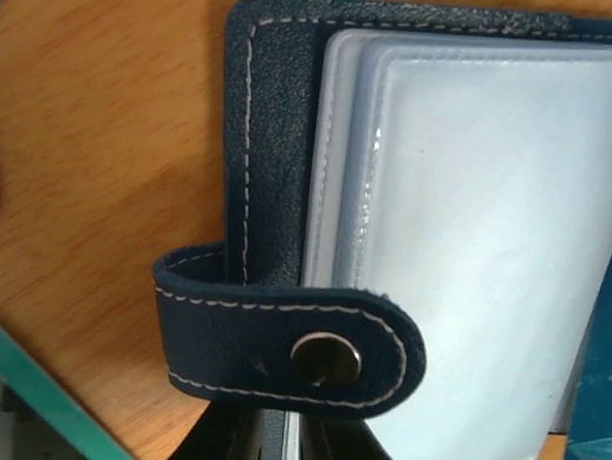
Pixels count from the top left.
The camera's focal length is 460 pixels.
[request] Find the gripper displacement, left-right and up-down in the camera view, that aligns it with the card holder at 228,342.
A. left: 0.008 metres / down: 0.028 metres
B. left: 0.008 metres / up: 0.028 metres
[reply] B. left: 0.008 metres / up: 0.028 metres
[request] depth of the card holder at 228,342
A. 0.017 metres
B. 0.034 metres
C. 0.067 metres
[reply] C. 0.067 metres
